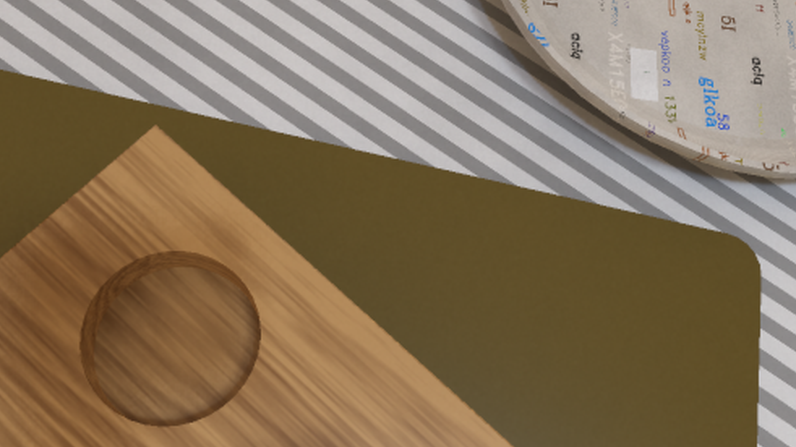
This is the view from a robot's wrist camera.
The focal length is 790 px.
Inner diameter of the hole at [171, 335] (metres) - 0.040 meters
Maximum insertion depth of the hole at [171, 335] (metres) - 0.013 meters
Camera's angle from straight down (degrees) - 21°
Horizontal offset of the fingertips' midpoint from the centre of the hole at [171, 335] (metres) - 0.067 meters
